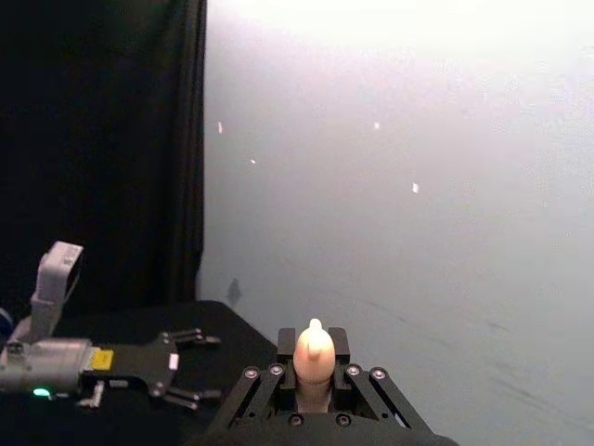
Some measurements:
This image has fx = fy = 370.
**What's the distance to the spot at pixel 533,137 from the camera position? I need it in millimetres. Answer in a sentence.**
The camera sees the spot at pixel 533,137 at a depth of 369 millimetres.

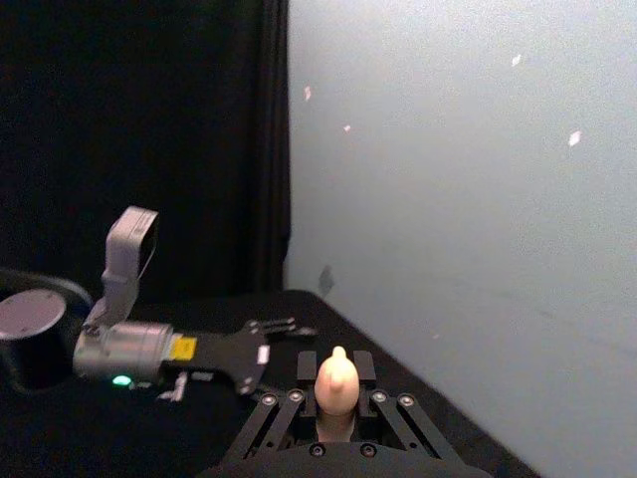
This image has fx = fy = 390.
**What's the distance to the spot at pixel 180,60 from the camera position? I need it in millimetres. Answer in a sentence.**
The camera sees the spot at pixel 180,60 at a depth of 882 millimetres.

